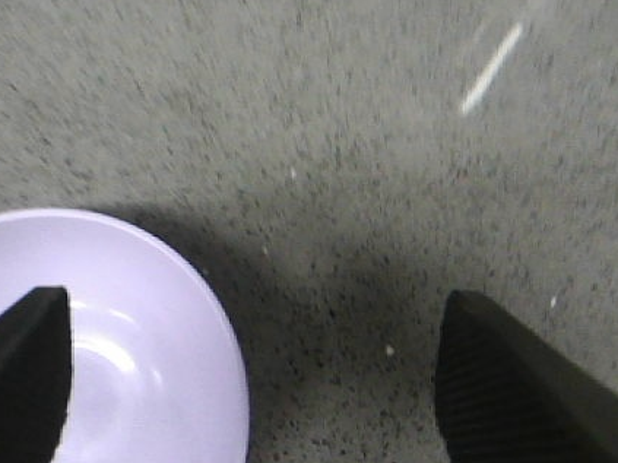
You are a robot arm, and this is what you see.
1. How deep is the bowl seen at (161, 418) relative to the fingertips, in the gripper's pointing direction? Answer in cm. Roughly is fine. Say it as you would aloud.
Eleven centimetres.
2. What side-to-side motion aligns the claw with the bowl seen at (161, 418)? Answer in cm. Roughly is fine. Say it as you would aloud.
Three centimetres to the left.
